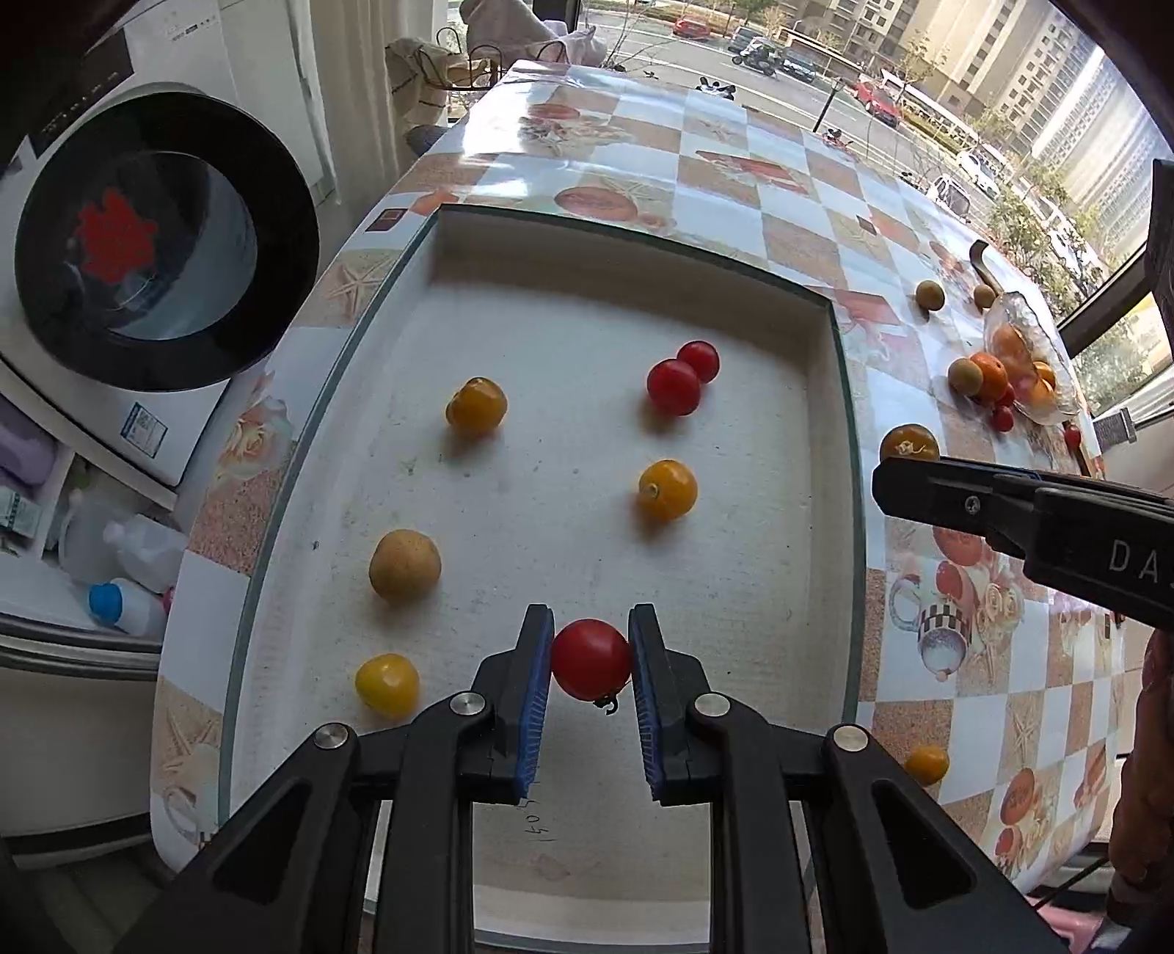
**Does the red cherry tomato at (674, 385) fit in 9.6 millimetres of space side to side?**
No.

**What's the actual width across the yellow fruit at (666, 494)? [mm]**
Roughly 22 millimetres.

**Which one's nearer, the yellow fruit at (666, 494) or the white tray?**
The yellow fruit.

